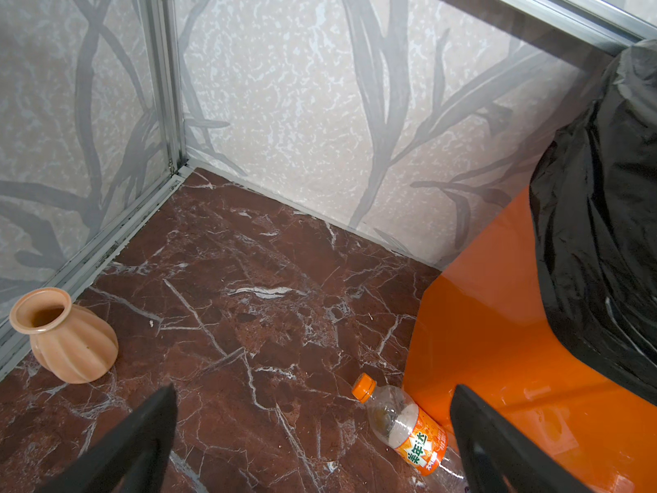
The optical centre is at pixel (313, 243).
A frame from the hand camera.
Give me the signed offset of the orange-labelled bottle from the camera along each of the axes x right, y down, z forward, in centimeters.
10.9, 19.7, 32.3
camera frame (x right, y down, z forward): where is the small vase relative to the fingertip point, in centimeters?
-21.9, 2.8, 15.1
